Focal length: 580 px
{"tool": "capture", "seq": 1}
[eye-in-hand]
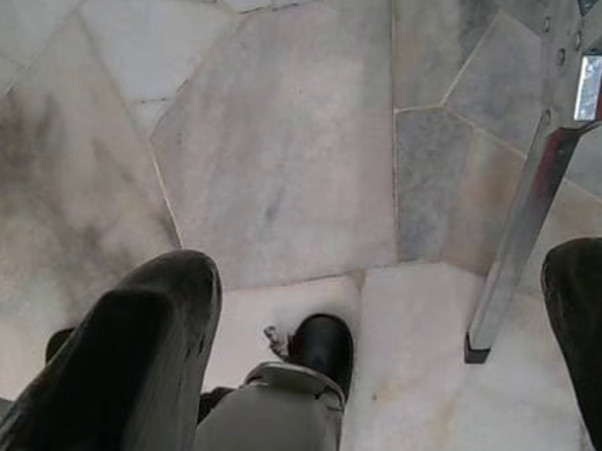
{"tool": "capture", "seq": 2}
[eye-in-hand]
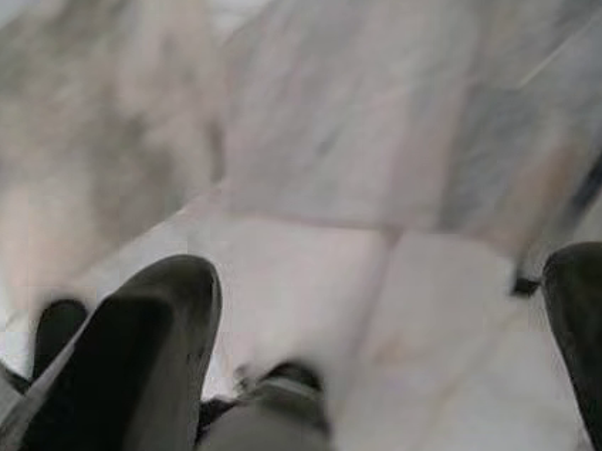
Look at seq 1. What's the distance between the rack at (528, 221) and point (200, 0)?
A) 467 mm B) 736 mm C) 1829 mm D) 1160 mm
A) 467 mm
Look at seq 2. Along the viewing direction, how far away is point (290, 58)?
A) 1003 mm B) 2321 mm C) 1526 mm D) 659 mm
D) 659 mm
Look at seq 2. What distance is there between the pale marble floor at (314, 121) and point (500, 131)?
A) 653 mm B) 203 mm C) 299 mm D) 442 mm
B) 203 mm
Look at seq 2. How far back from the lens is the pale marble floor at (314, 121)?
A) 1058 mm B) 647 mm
B) 647 mm
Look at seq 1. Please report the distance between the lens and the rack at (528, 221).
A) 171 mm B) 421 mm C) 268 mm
B) 421 mm
